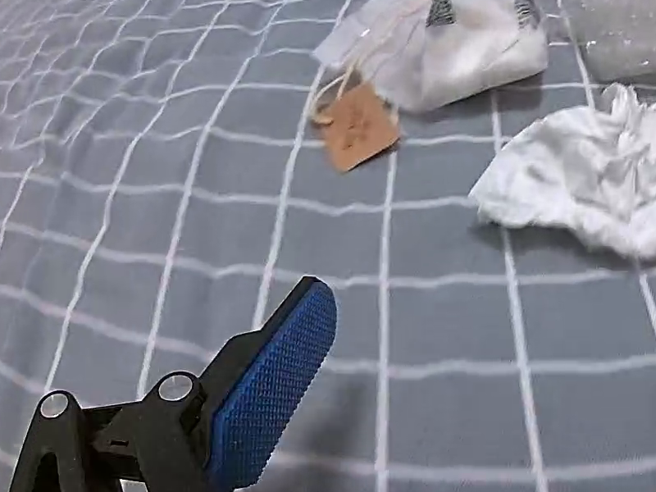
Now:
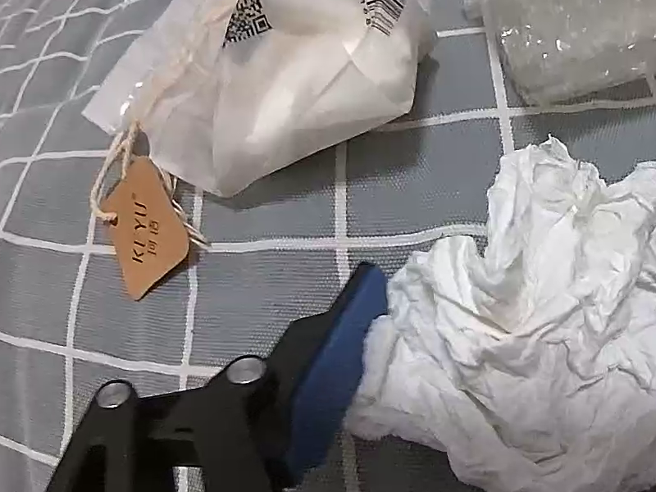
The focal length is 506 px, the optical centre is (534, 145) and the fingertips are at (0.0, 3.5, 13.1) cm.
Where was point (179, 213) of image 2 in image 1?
[389, 119]
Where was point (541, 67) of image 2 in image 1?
[612, 57]
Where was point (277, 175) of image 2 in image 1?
[457, 103]
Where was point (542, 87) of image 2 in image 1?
[608, 72]
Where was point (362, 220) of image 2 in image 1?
[509, 129]
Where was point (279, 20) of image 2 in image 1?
[461, 17]
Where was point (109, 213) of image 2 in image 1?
[326, 118]
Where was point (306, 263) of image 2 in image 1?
[476, 149]
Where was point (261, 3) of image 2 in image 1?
[451, 6]
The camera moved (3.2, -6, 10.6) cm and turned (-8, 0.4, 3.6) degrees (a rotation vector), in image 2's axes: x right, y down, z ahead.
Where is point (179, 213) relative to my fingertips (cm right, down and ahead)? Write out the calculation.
In image 1: (389, 119)
Lens distortion: too large to triangulate
Estimated depth ≈ 12.0 cm
Right of the camera ≈ -10.3 cm
Down from the camera ≈ 2.0 cm
Offset = (right, down, depth) - fingertips = (-10.3, 2.0, 12.0) - (0.0, 3.5, 13.1) = (-10.3, -1.5, -1.1) cm
If I closed now, would that point be between the fingertips? no
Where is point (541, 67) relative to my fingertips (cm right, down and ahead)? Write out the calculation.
In image 1: (612, 57)
Lens distortion: small
With the camera's turn undone = (612, 57) rotated by (8, -0.4, -3.6) degrees = (603, -23)
Parallax in y = -23 - 67 = -90 px
Pixels from centre = -23 - 145 = -168 px
Depth = (focal length × move down - pixels from centre × move ahead) / parallax = (506 × (-6) - (-168) × 10.6) / (-90) = (-3036 - (-1780.8)) / (-90) = -1255.2 / (-90) = 13.9 cm
Right of the camera = (x - centre x) × depth / focal length = (541 - 534) × 13.9 / 506 = 0.2 cm
Down from the camera = (y - centre y) × depth / focal length = (67 - 145) × 13.9 / 506 = -2.1 cm
Offset = (right, down, depth) - fingertips = (0.2, -2.1, 13.9) - (0.0, 3.5, 13.1) = (0.2, -5.6, 0.8) cm
If I closed now, would that point be between the fingertips? no
